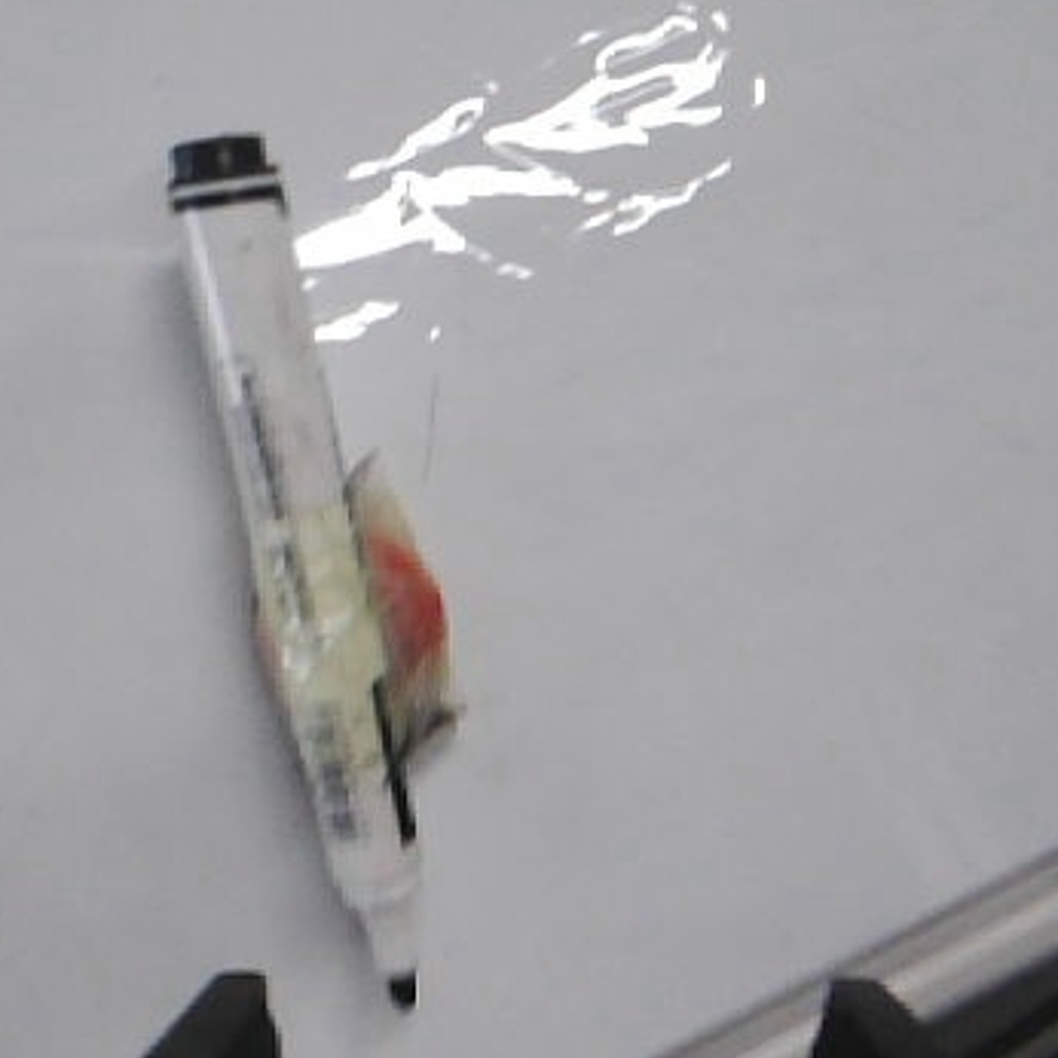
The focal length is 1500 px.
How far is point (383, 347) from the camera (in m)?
0.233
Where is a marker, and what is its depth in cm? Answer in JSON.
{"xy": [224, 194], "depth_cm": 19.8}
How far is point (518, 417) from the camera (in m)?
0.241
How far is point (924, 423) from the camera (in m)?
0.258
